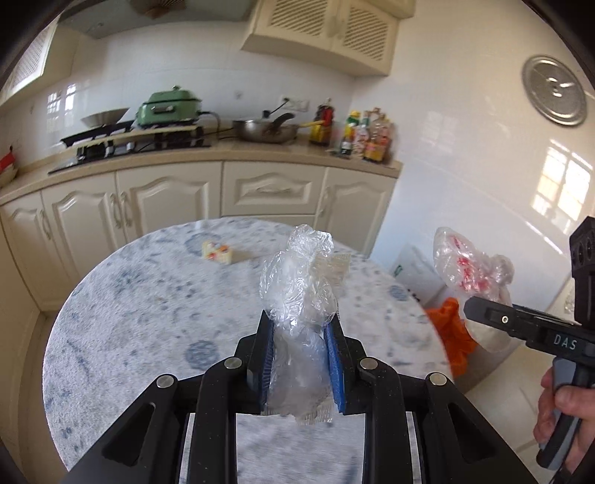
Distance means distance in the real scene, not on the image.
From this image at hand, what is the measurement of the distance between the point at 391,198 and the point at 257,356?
46.20 inches

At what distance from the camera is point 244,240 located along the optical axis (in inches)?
16.33

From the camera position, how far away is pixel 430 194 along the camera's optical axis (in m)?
0.866

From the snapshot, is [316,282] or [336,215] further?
[336,215]

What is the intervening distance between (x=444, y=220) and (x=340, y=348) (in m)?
0.960

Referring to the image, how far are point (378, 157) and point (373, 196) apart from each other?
0.642 ft

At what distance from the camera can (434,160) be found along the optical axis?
0.811 m

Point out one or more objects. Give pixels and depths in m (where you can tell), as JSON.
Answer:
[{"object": "round table", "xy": [130, 317], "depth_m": 0.233}, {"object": "green pot", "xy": [167, 108], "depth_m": 0.585}, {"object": "crumpled clear plastic wrapper", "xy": [298, 283]}]

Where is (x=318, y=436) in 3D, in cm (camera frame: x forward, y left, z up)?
(17.0, -1.9, -16.3)

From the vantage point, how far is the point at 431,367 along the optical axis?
245 millimetres

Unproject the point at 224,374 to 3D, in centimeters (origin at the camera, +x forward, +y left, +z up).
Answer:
(7.2, 2.6, -4.0)

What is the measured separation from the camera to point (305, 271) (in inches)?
4.87

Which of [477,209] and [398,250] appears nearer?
[477,209]

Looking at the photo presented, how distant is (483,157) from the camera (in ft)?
1.944

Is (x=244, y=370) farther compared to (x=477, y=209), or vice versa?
(x=477, y=209)

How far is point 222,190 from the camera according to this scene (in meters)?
0.780

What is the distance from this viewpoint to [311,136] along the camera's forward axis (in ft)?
3.804

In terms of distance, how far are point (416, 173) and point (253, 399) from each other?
111.1cm
